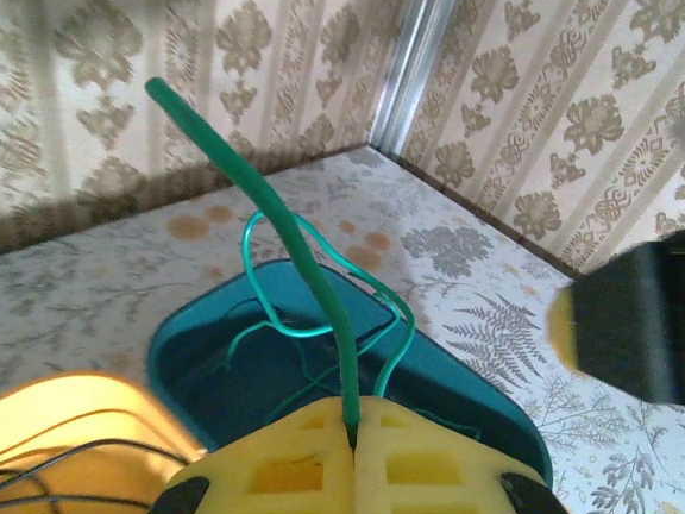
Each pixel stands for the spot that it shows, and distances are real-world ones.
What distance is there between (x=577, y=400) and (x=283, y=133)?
434 mm

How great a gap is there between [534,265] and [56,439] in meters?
0.512

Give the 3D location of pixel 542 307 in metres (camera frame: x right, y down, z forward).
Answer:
(0.222, 0.056, 0.510)

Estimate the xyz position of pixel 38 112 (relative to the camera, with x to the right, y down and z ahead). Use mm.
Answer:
(-234, -111, 354)

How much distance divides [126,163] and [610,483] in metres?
0.499

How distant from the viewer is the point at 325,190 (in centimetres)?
57.8

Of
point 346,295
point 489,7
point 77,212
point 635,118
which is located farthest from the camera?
point 489,7

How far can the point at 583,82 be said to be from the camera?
0.536m

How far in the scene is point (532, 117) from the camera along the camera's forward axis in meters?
0.589

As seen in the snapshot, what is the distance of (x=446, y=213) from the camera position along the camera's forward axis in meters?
0.611

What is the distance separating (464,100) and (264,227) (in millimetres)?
348

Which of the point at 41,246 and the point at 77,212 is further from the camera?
the point at 77,212

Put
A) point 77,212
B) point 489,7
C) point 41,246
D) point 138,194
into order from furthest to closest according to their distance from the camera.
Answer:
point 489,7 → point 138,194 → point 77,212 → point 41,246

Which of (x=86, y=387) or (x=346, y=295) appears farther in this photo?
(x=346, y=295)

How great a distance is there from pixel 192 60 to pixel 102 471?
34.3cm

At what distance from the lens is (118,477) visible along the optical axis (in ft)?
0.888

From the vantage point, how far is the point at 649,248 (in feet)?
0.561

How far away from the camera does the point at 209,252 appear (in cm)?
44.3

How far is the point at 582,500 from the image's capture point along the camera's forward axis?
34.2cm

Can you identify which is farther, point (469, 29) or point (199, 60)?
point (469, 29)

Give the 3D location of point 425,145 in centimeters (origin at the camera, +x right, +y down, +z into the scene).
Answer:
(12.7, -17.1, 70.9)

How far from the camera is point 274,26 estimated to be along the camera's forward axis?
47.0 cm

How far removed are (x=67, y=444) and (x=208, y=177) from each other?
32.8 cm
